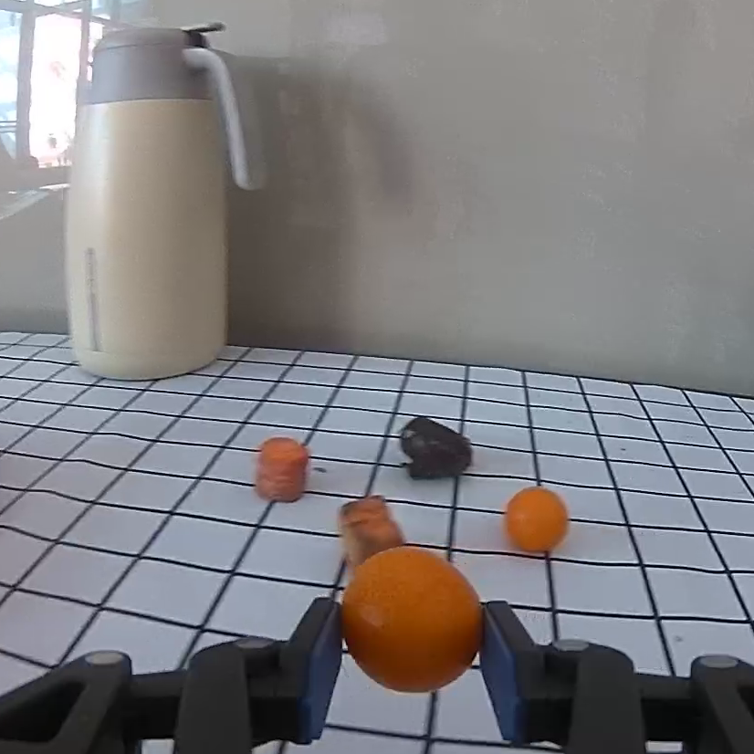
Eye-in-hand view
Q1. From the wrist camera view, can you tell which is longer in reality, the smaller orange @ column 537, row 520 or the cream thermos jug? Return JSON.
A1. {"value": "cream thermos jug"}

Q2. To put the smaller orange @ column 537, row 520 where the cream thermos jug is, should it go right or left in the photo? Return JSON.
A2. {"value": "left"}

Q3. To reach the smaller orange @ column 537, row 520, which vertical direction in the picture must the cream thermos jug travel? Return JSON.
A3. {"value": "down"}

